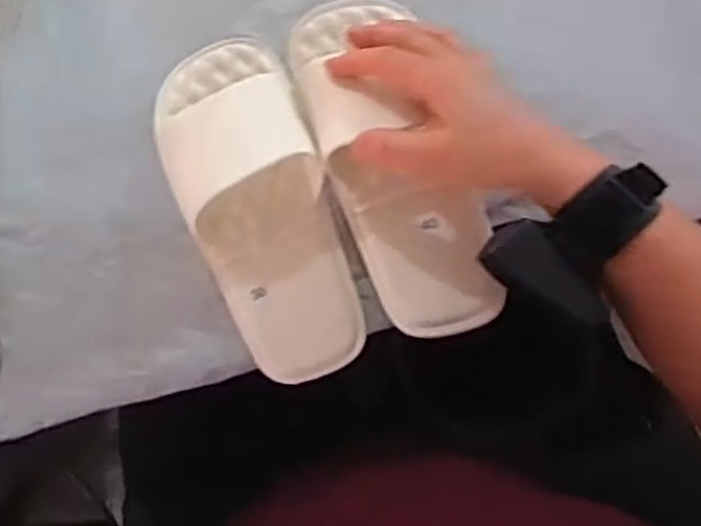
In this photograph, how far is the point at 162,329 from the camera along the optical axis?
53.9cm

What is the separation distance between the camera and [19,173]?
0.536 metres

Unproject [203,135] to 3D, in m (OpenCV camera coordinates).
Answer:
(-0.101, -0.087, 0.516)

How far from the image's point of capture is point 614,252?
43.7cm

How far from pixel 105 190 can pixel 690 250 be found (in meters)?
0.368

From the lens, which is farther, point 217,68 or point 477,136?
point 217,68

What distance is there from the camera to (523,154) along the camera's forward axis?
0.440 meters

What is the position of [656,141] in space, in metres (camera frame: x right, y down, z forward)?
(0.195, -0.080, 0.528)

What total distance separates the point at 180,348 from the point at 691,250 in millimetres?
320

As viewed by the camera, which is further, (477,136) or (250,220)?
(250,220)

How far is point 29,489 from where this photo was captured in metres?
1.036

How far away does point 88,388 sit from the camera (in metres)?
0.541

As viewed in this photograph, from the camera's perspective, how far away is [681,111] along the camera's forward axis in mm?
522

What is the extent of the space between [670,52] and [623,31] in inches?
1.25

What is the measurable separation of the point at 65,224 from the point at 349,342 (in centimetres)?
21.7

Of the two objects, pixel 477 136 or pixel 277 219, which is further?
pixel 277 219

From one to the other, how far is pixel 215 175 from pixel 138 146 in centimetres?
7.2

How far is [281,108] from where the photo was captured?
19.90 inches

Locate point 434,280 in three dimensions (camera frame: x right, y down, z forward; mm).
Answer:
(50, 10, 496)

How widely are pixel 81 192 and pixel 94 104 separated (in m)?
0.065

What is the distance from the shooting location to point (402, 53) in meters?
0.473
